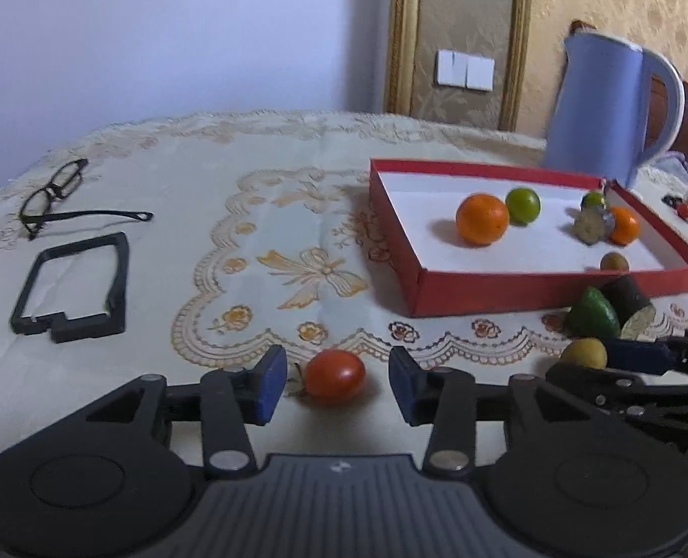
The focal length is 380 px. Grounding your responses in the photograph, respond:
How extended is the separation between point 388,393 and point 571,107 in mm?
475

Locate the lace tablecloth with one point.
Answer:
[250,246]

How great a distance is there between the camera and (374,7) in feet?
2.53

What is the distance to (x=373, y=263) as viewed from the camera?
0.26 metres

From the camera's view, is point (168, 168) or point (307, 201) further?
point (168, 168)

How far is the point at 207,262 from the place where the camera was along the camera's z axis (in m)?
0.26

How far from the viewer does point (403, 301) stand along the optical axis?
23.4 cm

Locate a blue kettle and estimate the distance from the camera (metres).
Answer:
(607, 105), 0.362 metres

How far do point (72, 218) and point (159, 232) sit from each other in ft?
0.39

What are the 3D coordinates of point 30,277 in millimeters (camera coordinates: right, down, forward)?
(-244, 3, 217)

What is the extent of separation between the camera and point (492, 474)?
5.5 centimetres

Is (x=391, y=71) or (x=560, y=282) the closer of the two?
(x=560, y=282)

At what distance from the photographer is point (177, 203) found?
0.33 meters

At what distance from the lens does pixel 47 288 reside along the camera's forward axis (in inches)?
8.52

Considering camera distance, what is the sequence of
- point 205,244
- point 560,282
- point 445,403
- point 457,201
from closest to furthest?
point 445,403, point 560,282, point 205,244, point 457,201

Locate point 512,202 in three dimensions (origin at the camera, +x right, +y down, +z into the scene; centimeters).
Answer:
(15.5, -6.9, 31.5)

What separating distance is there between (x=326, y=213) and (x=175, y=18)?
785 mm

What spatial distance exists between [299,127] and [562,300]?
46.5 cm

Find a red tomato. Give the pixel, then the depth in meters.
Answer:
[334,375], 0.156 meters

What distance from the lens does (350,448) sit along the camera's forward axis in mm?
151
